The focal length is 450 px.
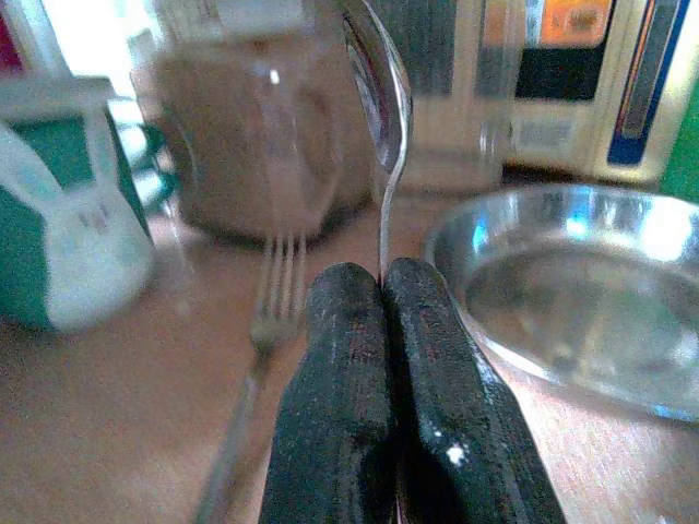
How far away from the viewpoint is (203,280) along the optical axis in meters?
0.246

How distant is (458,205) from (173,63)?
0.160 m

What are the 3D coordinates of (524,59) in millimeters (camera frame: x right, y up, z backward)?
(105, 123, -264)

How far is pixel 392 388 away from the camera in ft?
0.204

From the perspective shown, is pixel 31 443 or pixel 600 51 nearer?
pixel 31 443

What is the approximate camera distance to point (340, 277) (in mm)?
89

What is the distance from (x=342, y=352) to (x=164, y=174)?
0.732 feet

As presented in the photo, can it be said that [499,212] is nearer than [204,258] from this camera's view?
Yes

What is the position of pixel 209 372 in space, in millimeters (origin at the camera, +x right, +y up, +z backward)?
(-61, -48, -186)

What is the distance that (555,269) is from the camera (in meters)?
0.222

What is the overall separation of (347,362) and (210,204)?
0.711 ft

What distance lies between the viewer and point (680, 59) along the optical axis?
0.761ft

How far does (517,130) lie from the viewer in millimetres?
288

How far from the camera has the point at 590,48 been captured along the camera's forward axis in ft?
0.810

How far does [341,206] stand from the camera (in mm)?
268
